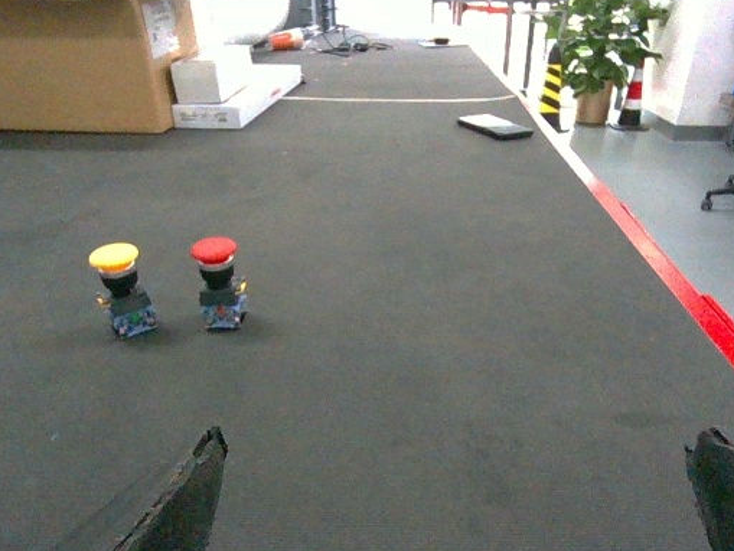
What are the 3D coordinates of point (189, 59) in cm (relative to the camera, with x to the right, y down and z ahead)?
(-34.5, -42.0, 118.4)

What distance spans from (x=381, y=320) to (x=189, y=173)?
550 mm

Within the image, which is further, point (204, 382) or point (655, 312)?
point (655, 312)

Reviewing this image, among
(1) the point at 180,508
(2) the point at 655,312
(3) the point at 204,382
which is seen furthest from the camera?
(2) the point at 655,312

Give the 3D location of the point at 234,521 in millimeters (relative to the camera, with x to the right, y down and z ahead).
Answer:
(-79, 148, 342)

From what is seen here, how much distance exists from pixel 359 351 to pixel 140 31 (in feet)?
2.870

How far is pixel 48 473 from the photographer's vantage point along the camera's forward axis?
0.382 m

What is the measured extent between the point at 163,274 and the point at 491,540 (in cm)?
45.2

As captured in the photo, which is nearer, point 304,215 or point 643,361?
point 643,361

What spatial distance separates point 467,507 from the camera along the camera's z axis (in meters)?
0.345

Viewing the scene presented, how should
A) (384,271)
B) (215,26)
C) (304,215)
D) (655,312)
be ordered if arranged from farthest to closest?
(215,26)
(304,215)
(384,271)
(655,312)

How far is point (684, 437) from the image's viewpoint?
39.4cm

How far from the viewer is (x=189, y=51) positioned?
1281 mm

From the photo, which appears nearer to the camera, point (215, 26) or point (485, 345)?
point (485, 345)

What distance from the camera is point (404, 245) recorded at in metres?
0.702

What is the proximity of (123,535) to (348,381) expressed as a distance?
1.287 feet

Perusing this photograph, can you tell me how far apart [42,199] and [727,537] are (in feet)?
3.084

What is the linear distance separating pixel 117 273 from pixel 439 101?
43.52 inches

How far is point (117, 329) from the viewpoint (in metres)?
0.516

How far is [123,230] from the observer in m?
0.753

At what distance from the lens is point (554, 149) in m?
1.059

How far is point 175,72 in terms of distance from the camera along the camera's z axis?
1.174 meters

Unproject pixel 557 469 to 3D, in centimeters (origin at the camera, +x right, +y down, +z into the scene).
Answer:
(12.6, 12.9, 37.0)
